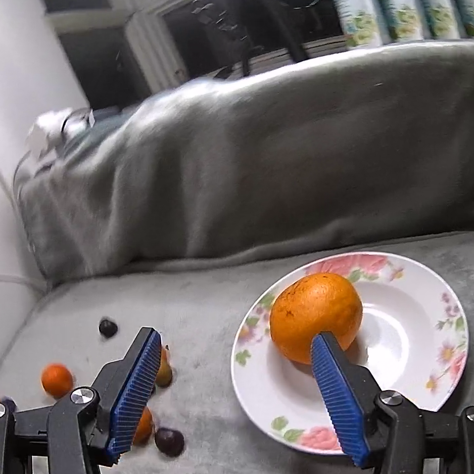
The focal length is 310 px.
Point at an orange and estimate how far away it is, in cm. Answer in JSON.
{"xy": [320, 303], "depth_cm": 19.7}
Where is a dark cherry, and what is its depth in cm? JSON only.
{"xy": [168, 440], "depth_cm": 20.6}
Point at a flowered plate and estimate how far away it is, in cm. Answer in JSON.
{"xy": [412, 337], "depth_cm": 20.2}
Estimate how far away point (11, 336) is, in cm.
44.2
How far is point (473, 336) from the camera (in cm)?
18.2
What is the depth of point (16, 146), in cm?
47.0
